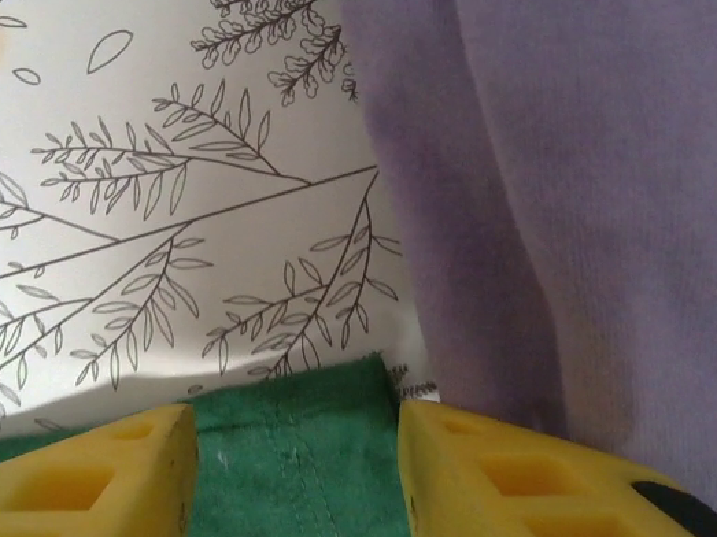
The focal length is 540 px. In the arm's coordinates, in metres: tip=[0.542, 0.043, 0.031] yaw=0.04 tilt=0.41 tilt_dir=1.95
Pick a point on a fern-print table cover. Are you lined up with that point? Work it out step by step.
Fern-print table cover: at (117, 202)
Going straight down, the gripper lands at: (304, 401)
Error right in the picture ~ -0.036 m
Error up in the picture ~ 0.039 m
Picture right, in the arm's axes = (cos(yaw), sin(yaw)) = (cos(0.04), sin(0.04)) = (0.999, 0.040)
Picture up, in the arm's axes = (-sin(yaw), cos(yaw)) = (-0.040, 0.999)
Move = error right * picture right + error up * picture up = -0.036 * (0.999, 0.040) + 0.039 * (-0.040, 0.999) = (-0.038, 0.038) m
New position = tip + move = (0.542, 0.043) + (-0.038, 0.038) = (0.504, 0.081) m
Distance to move = sqrt((-0.038)**2 + 0.038**2) = 0.054 m
Lined up (within 0.02 m)? 0.054 >= 0.02, so no
